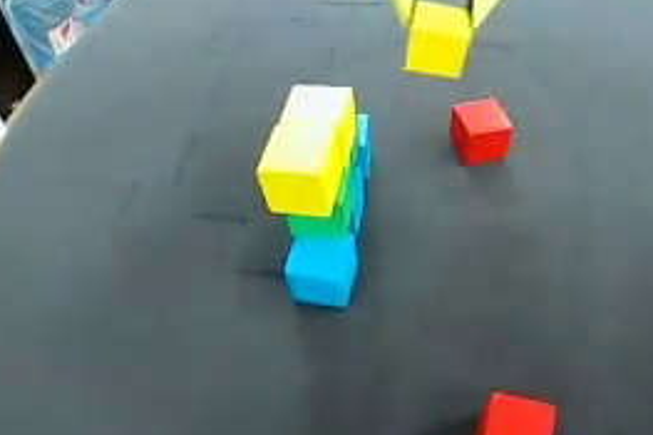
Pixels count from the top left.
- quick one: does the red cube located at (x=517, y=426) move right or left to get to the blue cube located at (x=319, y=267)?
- Left
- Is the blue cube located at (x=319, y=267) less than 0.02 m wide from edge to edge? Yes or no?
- No
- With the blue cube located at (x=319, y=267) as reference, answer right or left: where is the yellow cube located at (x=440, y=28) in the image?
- Right
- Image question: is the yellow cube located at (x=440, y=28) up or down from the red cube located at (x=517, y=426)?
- Up
